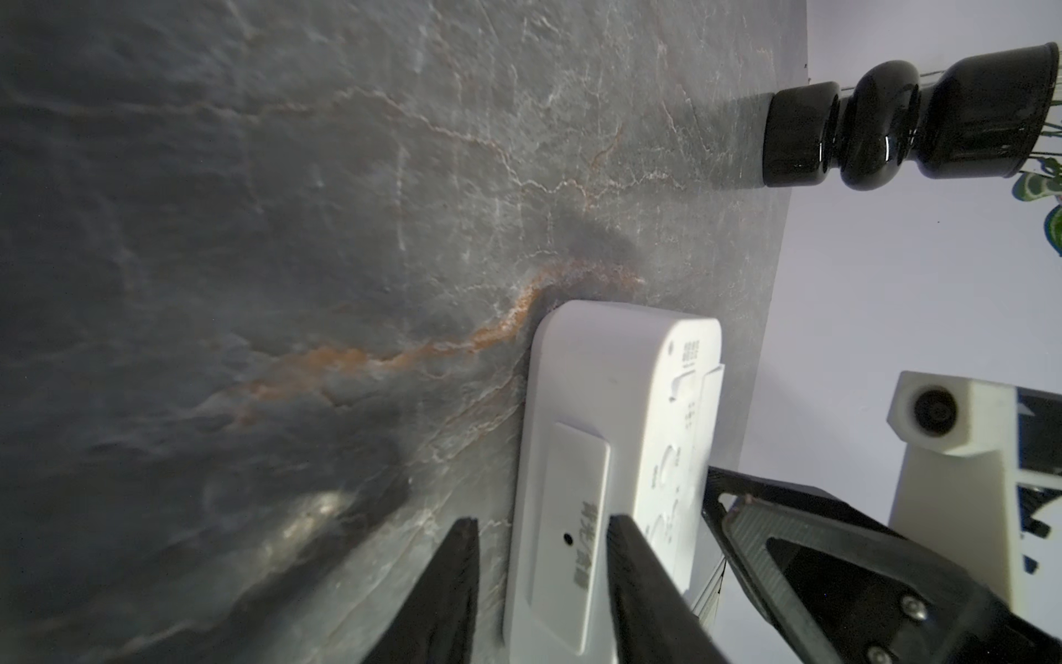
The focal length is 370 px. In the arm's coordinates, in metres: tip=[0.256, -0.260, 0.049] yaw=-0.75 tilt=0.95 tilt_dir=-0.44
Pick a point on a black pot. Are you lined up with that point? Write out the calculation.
Black pot: at (968, 123)
Spot straight below the gripper: (454, 491)
Error right in the image ≈ 0.399 m
Error up in the image ≈ 0.154 m
Image right, in the arm's axes = (cos(yaw), sin(yaw)) = (cos(-0.75), sin(-0.75)) = (0.732, -0.682)
Image up, in the arm's axes = (-sin(yaw), cos(yaw)) = (0.682, 0.732)
Move = error right * image right + error up * image up = 0.399 * (0.732, -0.682) + 0.154 * (0.682, 0.732) = (0.397, -0.159) m
New position = tip + move = (0.256, -0.260) + (0.397, -0.159) = (0.653, -0.419) m
Length of the move = sqrt(0.397^2 + (-0.159)^2) = 0.428 m
Lined up (within 0.02 m)? 0.428 >= 0.02, so no
